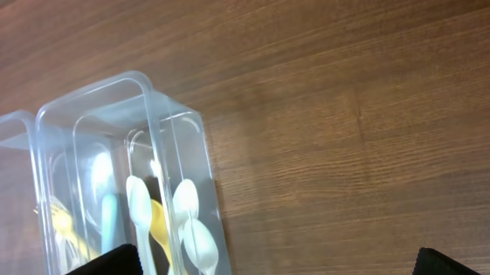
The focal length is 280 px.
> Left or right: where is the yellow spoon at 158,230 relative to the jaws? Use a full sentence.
Relative to my fingers, the yellow spoon at 158,230 is on my left.
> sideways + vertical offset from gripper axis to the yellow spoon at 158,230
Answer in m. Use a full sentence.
Aligning the claw with the yellow spoon at 158,230 in the gripper's own frame takes 0.135 m left and 0.138 m down.
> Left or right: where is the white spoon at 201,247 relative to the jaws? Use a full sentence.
Relative to my fingers, the white spoon at 201,247 is on my left.
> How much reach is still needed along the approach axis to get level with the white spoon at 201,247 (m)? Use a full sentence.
The white spoon at 201,247 lies ahead of the gripper tips, along the gripper axis, by 0.163 m.
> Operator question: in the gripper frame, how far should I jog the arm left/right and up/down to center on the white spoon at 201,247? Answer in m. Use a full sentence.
To center the white spoon at 201,247 on the tool axis, the gripper moves 0.082 m left and 0.144 m down.
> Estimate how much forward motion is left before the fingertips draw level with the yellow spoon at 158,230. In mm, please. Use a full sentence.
In the pointing direction, the distance still to close between the jaws and the yellow spoon at 158,230 is 182 mm.
